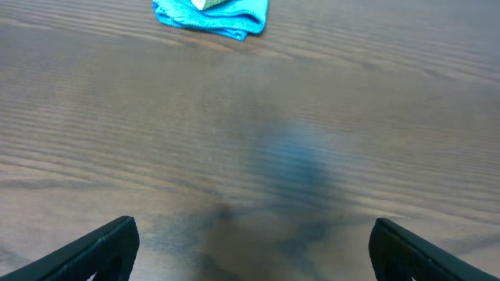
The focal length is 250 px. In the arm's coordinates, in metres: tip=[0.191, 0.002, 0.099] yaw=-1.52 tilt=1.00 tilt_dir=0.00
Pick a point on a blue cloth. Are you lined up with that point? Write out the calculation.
Blue cloth: pixel (233, 19)
Where the gripper would land if it went straight down: (238, 262)
Gap right in the picture ≈ -0.016 m
Gap up in the picture ≈ 0.268 m
Picture right, in the arm's axes = (cos(yaw), sin(yaw)) = (cos(-1.52), sin(-1.52)) = (0.051, -0.999)
Picture up, in the arm's axes = (-sin(yaw), cos(yaw)) = (0.999, 0.051)
Move = gap right * picture right + gap up * picture up = -0.016 * (0.051, -0.999) + 0.268 * (0.999, 0.051) = (0.267, 0.030) m
Goal = tip + move = (0.191, 0.002) + (0.267, 0.030) = (0.458, 0.032) m
Length of the move = sqrt(0.267^2 + 0.030^2) = 0.269 m
Lined up (within 0.02 m)? 0.269 >= 0.02, so no
